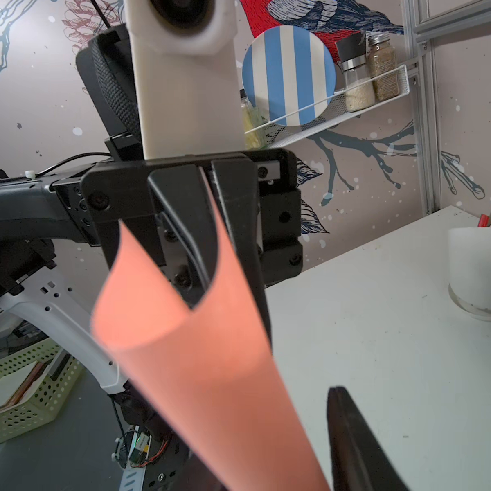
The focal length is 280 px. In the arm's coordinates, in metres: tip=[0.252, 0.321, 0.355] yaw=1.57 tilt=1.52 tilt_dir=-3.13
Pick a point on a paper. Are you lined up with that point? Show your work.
Paper: at (215, 413)
Spot straight below the gripper: below the image
Offset right in the image ≈ -0.007 m
Offset up in the image ≈ -0.022 m (as if seen from straight overhead; perspective puts the point's pixel above the landing spot)
Image right, in the arm's axes = (cos(yaw), sin(yaw)) = (cos(1.57), sin(1.57)) = (0.001, 1.000)
Image up, in the arm's axes = (-sin(yaw), cos(yaw)) = (-1.000, 0.001)
Move = offset right × image right + offset up × image up = -0.007 × (0.001, 1.000) + (-0.022) × (-1.000, 0.001) = (0.022, -0.007) m
New position = tip + move = (0.252, 0.321) + (0.022, -0.007) = (0.274, 0.314) m
Length of the move = √(0.022² + (-0.007)²) = 0.023 m
Lined up (within 0.02 m)? 0.023 ≥ 0.02, so no
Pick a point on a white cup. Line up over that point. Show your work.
White cup: at (490, 253)
Spot straight below the gripper: below the image
Offset right in the image ≈ 0.249 m
Offset up in the image ≈ 0.285 m
Image right, in the arm's axes = (cos(yaw), sin(yaw)) = (cos(1.57), sin(1.57)) = (0.001, 1.000)
Image up, in the arm's axes = (-sin(yaw), cos(yaw)) = (-1.000, 0.001)
Move = offset right × image right + offset up × image up = 0.249 × (0.001, 1.000) + 0.285 × (-1.000, 0.001) = (-0.285, 0.249) m
New position = tip + move = (0.252, 0.321) + (-0.285, 0.249) = (-0.033, 0.570) m
Length of the move = √((-0.285)² + 0.249²) = 0.378 m
Lined up before the move (within 0.02 m)? 0.378 ≥ 0.02, so no
